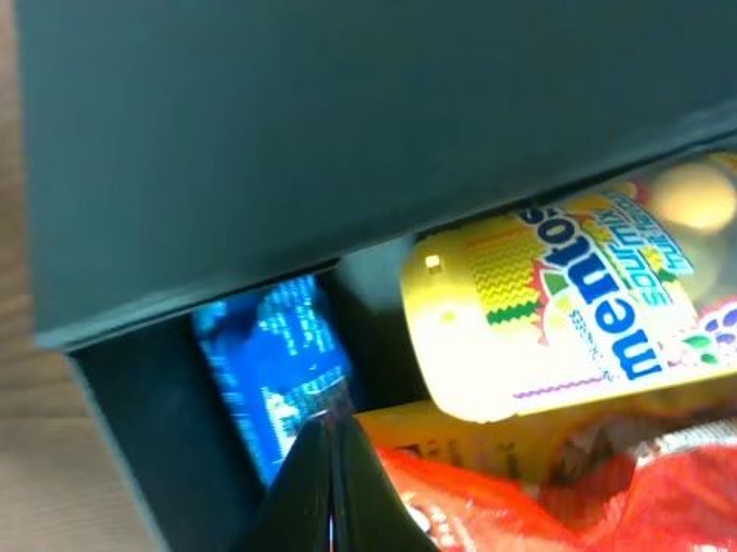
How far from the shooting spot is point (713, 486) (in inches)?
4.87

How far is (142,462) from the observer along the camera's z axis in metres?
0.13

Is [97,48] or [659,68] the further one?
[97,48]

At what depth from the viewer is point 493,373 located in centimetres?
12.8

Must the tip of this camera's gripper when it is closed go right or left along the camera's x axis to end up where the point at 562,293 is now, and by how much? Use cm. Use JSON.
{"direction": "right", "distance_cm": 5.4}

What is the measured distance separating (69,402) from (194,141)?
17.1 cm

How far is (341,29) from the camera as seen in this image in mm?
110

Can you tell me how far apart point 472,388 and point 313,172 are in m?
0.07

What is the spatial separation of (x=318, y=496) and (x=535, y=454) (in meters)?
0.11

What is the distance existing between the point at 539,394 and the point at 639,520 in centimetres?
3.6

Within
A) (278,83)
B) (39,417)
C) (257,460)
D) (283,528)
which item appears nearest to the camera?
(283,528)

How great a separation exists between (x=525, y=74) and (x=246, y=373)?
11.6cm

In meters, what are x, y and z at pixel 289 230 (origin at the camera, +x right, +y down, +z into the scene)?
(-0.017, -0.010, 0.105)

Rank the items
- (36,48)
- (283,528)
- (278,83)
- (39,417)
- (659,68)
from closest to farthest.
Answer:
(283,528)
(659,68)
(278,83)
(36,48)
(39,417)

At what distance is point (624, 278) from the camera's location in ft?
0.39

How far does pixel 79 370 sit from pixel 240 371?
0.169ft

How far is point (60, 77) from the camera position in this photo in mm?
129

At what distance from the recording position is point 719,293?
11.4cm

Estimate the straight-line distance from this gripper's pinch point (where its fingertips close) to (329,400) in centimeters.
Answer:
6.7

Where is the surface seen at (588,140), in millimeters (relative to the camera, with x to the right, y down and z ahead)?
(39, -24, 93)

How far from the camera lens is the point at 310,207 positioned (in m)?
0.10

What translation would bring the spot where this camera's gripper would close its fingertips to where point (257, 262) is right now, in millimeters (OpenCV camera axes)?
(-16, -37, 12)

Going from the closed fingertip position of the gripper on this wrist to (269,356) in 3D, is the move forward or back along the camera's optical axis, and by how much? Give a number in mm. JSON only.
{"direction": "forward", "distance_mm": 60}

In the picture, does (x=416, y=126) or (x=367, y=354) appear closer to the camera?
(x=416, y=126)

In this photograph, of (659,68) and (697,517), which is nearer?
(659,68)

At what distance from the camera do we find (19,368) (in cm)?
22.0

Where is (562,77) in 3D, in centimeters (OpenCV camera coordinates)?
(3.6, -3.7, 9.6)
